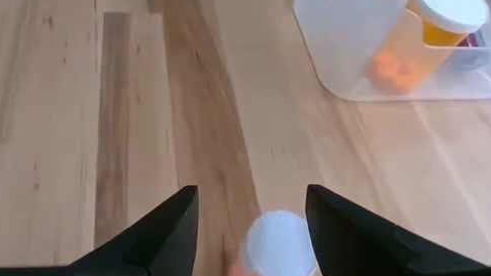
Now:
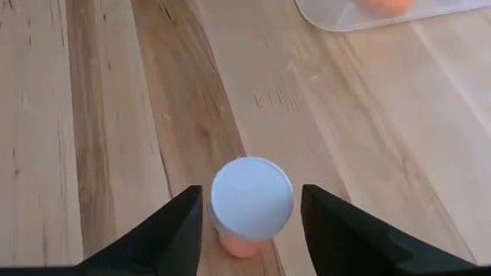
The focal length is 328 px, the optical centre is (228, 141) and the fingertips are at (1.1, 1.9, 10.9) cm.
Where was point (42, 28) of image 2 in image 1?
[78, 50]
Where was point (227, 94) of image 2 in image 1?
[246, 142]
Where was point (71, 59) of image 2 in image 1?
[102, 84]
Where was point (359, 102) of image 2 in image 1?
[362, 166]
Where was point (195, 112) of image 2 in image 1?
[214, 155]
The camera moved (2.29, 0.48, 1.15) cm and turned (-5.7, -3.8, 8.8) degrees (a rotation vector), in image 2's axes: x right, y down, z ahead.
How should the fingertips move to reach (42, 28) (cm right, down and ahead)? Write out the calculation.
In image 1: (78, 50)
Lens distortion: small
Corrected for the turn = (78, 50) rotated by (5.7, 3.8, -8.8) degrees = (85, 40)
Shift in x = 85 - 42 = 43 px
Pixels from centre = 85 - 228 = -143 px
Depth = (focal length * move right - pixels from centre * move ahead) / shift = (328 * 2.29 - (-143) * 1.15) / 43 = (751.12 - (-164.45)) / 43 = 915.57 / 43 = 21.3 cm
Right of the camera = (x - centre x) * depth / focal length = (42 - 228) * 21.3 / 328 = -12.1 cm
Down from the camera = (y - centre y) * depth / focal length = (28 - 141) * 21.3 / 328 = -7.3 cm
Offset = (right, down, depth) - fingertips = (-12.1, -7.3, 21.3) - (1.1, 1.9, 10.9) = (-13.2, -9.2, 10.4) cm
Between the fingers? no
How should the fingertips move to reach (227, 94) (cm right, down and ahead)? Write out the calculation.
In image 1: (246, 142)
Lens distortion: small
Corrected for the turn = (246, 142) rotated by (5.7, 3.8, -8.8) degrees = (265, 105)
Shift in x = 265 - 227 = 38 px
Pixels from centre = 265 - 228 = 37 px
Depth = (focal length * move right - pixels from centre * move ahead) / shift = (328 * 2.29 - 37 * 1.15) / 38 = (751.12 - 42.55) / 38 = 708.57 / 38 = 18.6 cm
Right of the camera = (x - centre x) * depth / focal length = (227 - 228) * 18.6 / 328 = -0.1 cm
Down from the camera = (y - centre y) * depth / focal length = (94 - 141) * 18.6 / 328 = -2.7 cm
Offset = (right, down, depth) - fingertips = (-0.1, -2.7, 18.6) - (1.1, 1.9, 10.9) = (-1.2, -4.6, 7.7) cm
Between the fingers? no
